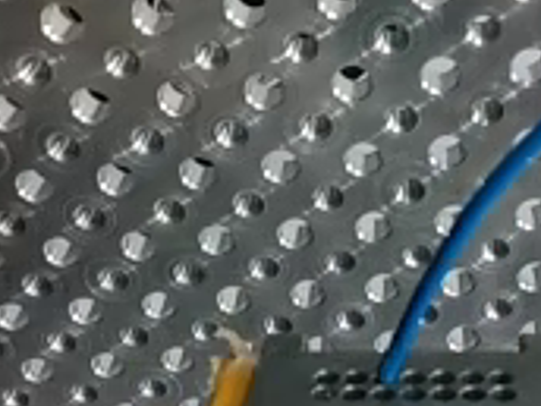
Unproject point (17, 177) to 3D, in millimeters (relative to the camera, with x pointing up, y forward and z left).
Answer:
(6, 238, 60)

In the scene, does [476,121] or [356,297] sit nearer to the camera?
[476,121]

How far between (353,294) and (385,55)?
0.068m

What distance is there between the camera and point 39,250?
9.84 inches

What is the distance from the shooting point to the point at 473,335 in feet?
0.823

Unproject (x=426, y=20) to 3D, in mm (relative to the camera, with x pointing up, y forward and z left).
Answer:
(39, 202, -33)

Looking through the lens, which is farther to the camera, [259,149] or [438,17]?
[259,149]

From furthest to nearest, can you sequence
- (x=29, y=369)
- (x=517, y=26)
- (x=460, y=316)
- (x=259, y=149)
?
(x=29, y=369)
(x=460, y=316)
(x=259, y=149)
(x=517, y=26)

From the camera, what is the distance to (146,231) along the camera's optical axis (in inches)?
9.55

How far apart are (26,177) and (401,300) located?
97 mm

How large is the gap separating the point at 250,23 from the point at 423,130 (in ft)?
0.149

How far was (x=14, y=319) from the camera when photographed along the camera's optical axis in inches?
10.50

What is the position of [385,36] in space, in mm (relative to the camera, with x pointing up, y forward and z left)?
(36, 205, -25)

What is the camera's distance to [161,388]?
277mm

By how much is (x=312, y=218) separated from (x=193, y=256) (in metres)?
0.033

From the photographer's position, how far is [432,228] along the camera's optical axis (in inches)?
9.13

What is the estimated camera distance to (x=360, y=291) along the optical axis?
245 millimetres

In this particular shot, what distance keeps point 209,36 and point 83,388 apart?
12.1 cm

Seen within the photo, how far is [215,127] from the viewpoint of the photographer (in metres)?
0.223

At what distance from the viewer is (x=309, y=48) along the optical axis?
209 millimetres

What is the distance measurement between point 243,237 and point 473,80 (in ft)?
0.231

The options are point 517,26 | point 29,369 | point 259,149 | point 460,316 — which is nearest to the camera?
point 517,26
